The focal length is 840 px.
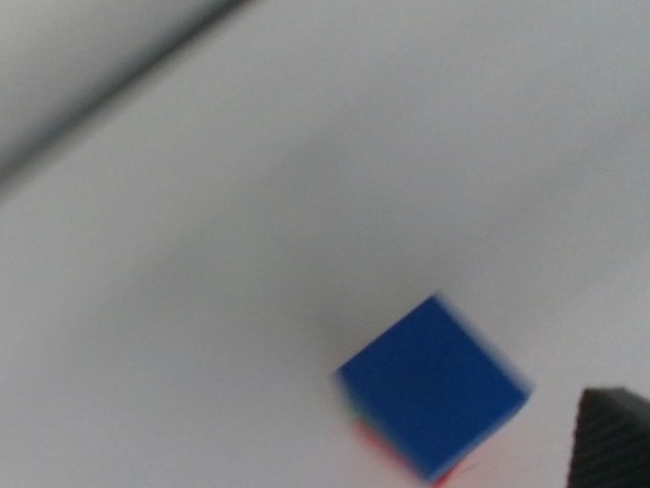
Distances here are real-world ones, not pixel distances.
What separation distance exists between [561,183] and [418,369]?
21.6cm

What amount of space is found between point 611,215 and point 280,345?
7.67 inches

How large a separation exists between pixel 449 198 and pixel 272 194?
0.105 meters

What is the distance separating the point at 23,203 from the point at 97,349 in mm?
117

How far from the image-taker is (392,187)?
0.506 m

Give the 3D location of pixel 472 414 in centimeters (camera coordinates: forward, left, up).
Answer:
(30.9, -5.2, -6.1)

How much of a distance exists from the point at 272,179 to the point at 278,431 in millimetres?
154

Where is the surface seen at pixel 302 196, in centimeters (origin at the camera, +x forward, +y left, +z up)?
(51.2, 1.4, 2.9)

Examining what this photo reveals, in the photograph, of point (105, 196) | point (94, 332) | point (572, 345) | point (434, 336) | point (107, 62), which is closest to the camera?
point (434, 336)

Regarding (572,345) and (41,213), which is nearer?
(572,345)

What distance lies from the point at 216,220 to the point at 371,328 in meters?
0.117

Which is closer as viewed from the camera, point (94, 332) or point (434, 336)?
point (434, 336)

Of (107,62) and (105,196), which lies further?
(107,62)

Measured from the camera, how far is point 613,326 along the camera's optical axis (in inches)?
18.18

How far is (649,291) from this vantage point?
1.526ft

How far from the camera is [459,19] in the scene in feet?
1.768

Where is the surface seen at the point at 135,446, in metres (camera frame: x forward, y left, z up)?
(0.468, 0.107, -0.115)

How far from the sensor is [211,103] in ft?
1.787

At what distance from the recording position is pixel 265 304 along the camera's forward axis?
490 millimetres

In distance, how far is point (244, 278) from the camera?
1.633 ft

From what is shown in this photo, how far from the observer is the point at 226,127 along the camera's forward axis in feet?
1.760

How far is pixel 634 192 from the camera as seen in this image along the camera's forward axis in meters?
0.484

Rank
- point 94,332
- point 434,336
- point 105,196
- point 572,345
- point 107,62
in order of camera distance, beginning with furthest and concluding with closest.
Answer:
1. point 107,62
2. point 105,196
3. point 94,332
4. point 572,345
5. point 434,336
